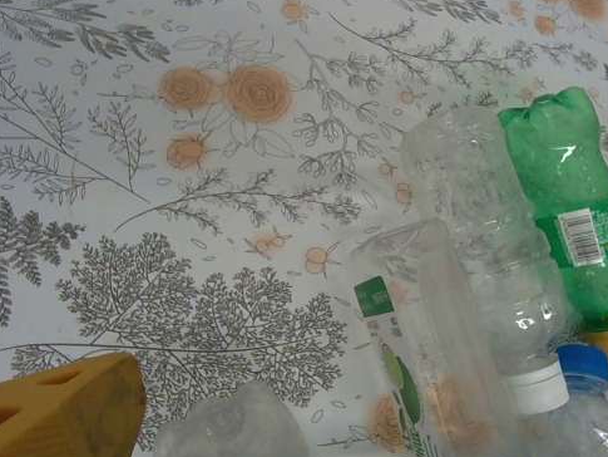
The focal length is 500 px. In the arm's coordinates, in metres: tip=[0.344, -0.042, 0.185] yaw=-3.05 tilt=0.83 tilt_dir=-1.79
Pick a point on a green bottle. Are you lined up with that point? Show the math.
Green bottle: at (577, 206)
Going straight down, the gripper lands at: (275, 370)
Offset right in the image: about 0.157 m
Offset up in the image: about 0.084 m
Image right, in the arm's axes = (cos(yaw), sin(yaw)) = (cos(-3.05), sin(-3.05)) = (-0.996, -0.091)
Image up, in the arm's axes = (-sin(yaw), cos(yaw)) = (0.091, -0.996)
Move = offset right * image right + offset up * image up = 0.157 * (-0.996, -0.091) + 0.084 * (0.091, -0.996) = (-0.149, -0.098) m
New position = tip + move = (0.344, -0.042) + (-0.149, -0.098) = (0.195, -0.140) m
Distance to move = sqrt((-0.149)^2 + (-0.098)^2) = 0.178 m
Lined up (within 0.02 m)? 0.178 >= 0.02, so no
